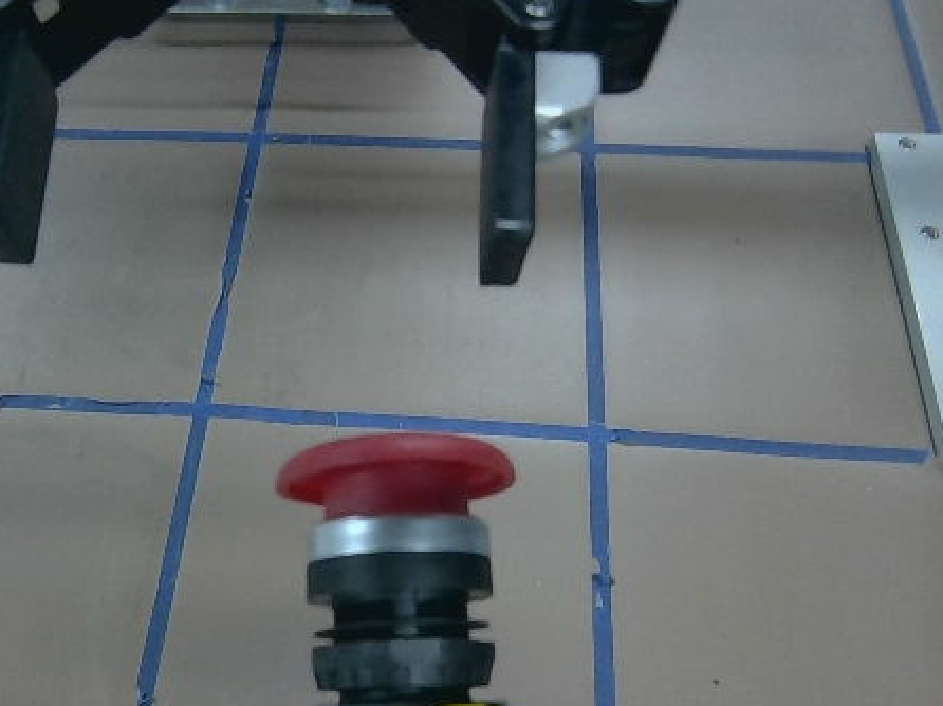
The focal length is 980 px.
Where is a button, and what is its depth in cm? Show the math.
Pixel: (396, 476)
Opposite edges: (277, 479), (514, 471)
Size in pixels = √((514 - 277)² + (479 - 471)²) = 237 px
Real size ≈ 3.6 cm
Distance from the camera = focal length × real size / size in pixels = 980 × 3.6 / 237 = 14.9 cm
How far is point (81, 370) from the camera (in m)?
0.626
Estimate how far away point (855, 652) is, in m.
0.509
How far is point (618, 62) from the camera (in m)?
0.177
